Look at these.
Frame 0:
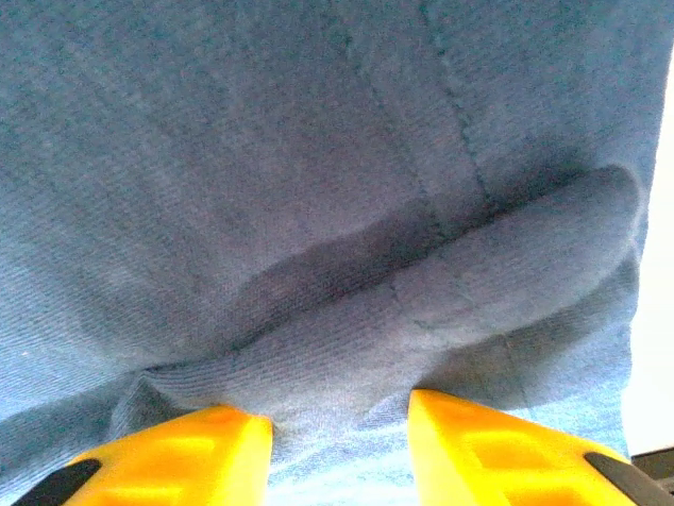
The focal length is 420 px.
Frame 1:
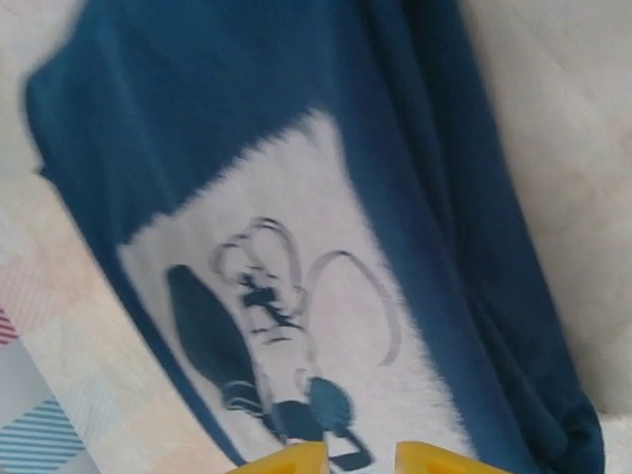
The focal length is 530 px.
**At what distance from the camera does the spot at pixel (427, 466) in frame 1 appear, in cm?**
The depth of the spot at pixel (427, 466) in frame 1 is 7.6 centimetres.

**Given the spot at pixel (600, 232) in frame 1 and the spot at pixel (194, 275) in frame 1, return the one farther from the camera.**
Comparing the spot at pixel (600, 232) in frame 1 with the spot at pixel (194, 275) in frame 1, the object at greater depth is the spot at pixel (194, 275) in frame 1.

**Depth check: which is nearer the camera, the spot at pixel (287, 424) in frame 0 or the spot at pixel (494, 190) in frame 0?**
In the depth comparison of the spot at pixel (287, 424) in frame 0 and the spot at pixel (494, 190) in frame 0, the closer one is the spot at pixel (494, 190) in frame 0.

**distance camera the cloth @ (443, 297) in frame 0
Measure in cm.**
The distance from the camera to the cloth @ (443, 297) in frame 0 is 6.6 centimetres.

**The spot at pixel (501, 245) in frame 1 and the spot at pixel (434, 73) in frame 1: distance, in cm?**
The spot at pixel (501, 245) in frame 1 and the spot at pixel (434, 73) in frame 1 sit about 4.7 centimetres from each other.

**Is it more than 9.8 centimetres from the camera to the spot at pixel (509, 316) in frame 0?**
no

